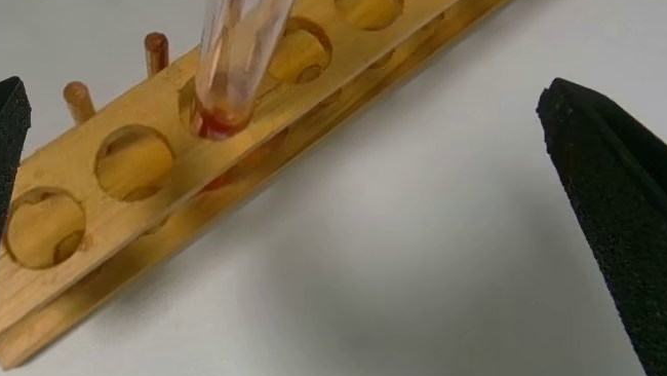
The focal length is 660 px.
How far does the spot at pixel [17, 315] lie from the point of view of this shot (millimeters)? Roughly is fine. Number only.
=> 165
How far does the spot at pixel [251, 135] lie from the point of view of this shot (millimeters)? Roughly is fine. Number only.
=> 188
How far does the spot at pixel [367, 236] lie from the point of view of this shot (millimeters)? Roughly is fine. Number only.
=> 280
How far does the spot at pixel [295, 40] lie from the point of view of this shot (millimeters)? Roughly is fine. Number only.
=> 204
